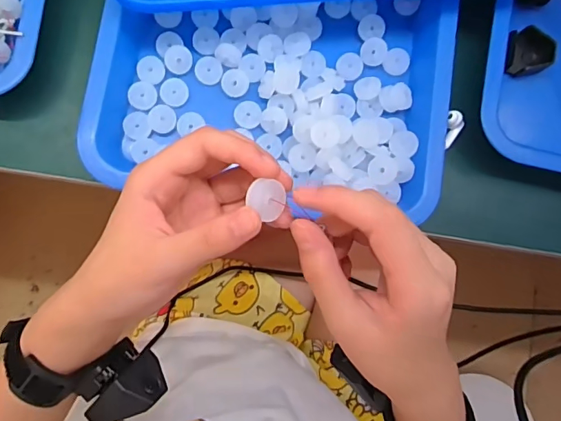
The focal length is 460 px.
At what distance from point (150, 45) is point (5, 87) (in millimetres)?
109

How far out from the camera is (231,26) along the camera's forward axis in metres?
0.355

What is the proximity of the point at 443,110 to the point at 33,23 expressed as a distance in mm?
305

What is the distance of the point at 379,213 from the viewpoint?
19.7 centimetres

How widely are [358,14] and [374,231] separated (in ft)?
0.806

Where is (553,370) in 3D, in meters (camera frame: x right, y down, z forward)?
(0.752, 0.440, 1.294)

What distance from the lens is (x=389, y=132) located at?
1.165 feet

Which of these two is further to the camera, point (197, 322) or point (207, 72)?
point (197, 322)

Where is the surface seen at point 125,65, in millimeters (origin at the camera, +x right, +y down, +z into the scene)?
(-118, -110, 341)

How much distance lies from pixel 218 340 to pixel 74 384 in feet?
0.733

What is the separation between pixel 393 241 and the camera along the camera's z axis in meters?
0.196

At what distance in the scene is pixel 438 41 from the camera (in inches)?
13.86

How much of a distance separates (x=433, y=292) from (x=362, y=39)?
24.2 cm

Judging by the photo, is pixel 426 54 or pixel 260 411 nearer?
pixel 426 54

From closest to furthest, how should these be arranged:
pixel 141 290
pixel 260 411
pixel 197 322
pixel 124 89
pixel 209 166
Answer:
pixel 141 290 → pixel 209 166 → pixel 124 89 → pixel 260 411 → pixel 197 322

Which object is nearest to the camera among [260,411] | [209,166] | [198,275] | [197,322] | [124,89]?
[209,166]

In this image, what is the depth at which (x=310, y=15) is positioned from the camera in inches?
14.35

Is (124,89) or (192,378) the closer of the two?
(124,89)

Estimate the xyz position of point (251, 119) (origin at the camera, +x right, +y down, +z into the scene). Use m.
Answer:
(-0.023, -0.070, 0.351)

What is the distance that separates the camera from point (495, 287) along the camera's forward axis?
1.310 m

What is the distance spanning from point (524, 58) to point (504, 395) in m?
0.950

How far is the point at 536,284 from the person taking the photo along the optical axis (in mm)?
1188

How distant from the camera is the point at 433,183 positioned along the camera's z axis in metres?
0.336
